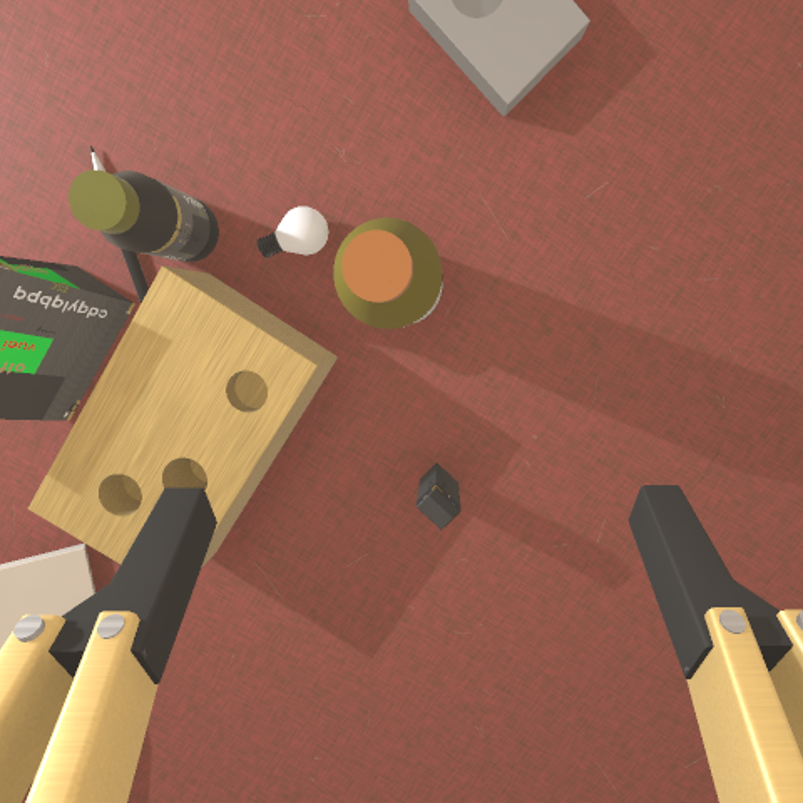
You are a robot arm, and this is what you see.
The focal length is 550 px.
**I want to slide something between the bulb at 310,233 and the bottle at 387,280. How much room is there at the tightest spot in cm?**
About 3.0 cm

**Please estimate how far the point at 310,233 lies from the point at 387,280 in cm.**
About 14.5 cm

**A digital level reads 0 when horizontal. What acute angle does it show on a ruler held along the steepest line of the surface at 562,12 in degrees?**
About 0 deg

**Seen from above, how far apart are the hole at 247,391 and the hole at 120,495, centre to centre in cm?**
About 10.7 cm

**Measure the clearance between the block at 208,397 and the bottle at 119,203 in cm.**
About 1.1 cm

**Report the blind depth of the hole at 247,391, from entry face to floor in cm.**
About 1.5 cm

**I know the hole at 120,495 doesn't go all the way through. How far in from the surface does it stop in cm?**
About 2.7 cm

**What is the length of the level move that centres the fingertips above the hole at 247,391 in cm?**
About 11.4 cm

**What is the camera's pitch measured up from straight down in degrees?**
About 10 deg

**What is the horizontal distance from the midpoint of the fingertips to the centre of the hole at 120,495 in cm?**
About 20.9 cm

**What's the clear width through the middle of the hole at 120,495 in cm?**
About 2.8 cm

